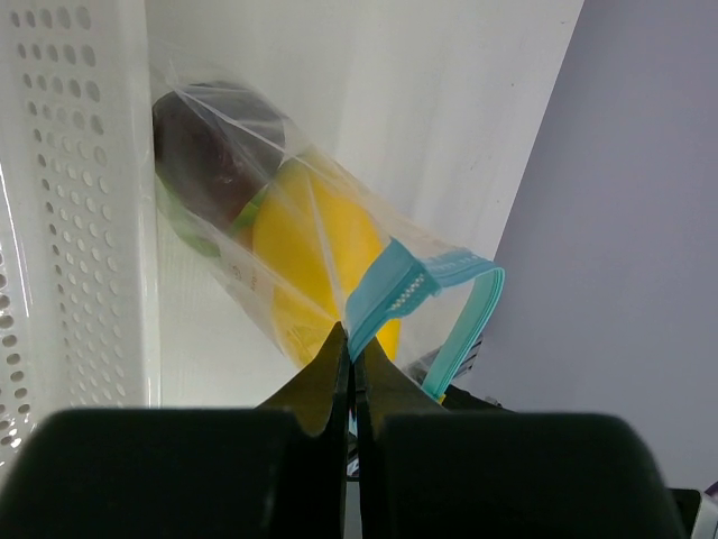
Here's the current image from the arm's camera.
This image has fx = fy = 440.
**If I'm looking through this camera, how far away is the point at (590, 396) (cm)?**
Its depth is about 74.7 cm.

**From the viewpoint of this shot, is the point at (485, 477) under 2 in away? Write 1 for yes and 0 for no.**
1

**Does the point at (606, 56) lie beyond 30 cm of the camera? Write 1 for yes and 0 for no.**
1

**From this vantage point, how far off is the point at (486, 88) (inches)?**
The point at (486, 88) sits about 19.1 in away.

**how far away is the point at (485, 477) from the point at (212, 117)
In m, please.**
Best guess: 0.239 m.

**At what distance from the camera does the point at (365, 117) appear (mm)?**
It's roughly 359 mm from the lens.

